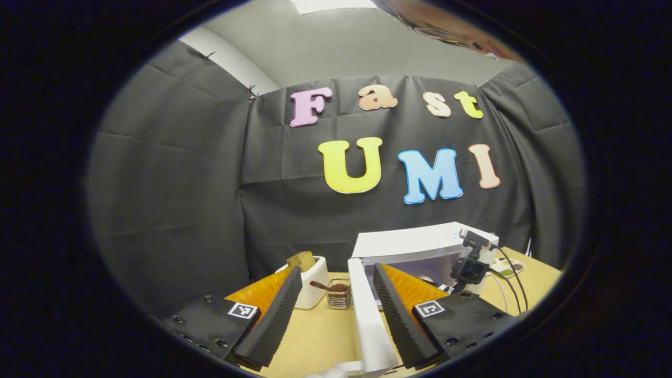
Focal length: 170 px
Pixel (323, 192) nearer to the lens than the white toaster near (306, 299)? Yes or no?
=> No.
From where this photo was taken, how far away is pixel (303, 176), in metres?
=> 0.890
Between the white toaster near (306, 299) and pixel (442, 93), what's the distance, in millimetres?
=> 1658
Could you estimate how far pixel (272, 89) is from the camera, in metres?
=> 2.047
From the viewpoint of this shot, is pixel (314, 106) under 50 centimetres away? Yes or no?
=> No.
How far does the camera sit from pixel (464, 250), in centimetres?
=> 34.4
